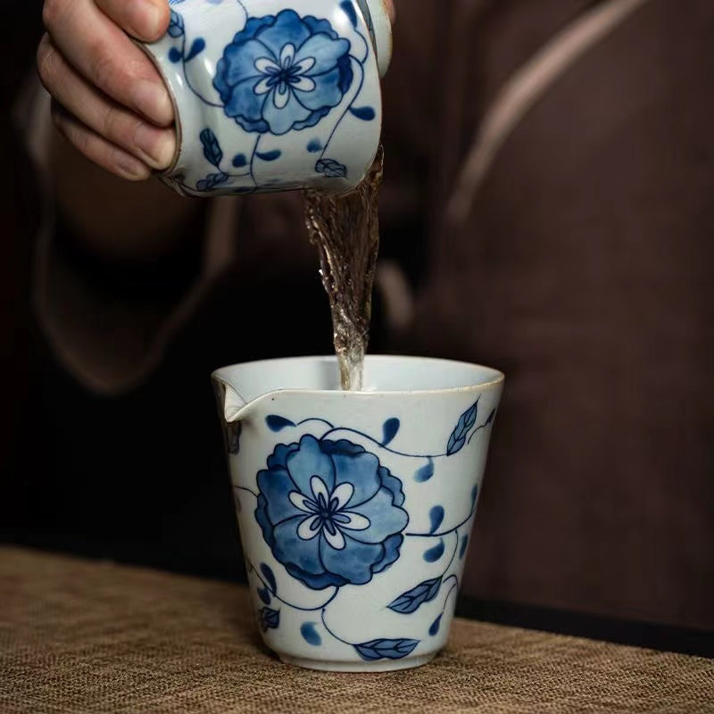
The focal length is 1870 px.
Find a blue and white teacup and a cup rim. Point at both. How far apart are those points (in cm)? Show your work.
Blue and white teacup: pixel (357, 502), depth ≈ 52.5 cm
Cup rim: pixel (374, 357), depth ≈ 58.6 cm
Difference in the image plane ≈ 4.1 cm
Depth difference = 58.6 - 52.5 = 6.1 cm
Straight-line distance = sqrt(difference in the image plane^2 + depth difference^2) = sqrt(4.1^2 + 6.1^2) = 7.3 cm
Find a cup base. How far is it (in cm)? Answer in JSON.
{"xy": [360, 665], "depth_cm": 53.6}
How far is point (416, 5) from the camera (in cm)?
75.8
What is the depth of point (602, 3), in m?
0.722
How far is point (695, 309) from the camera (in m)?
0.727
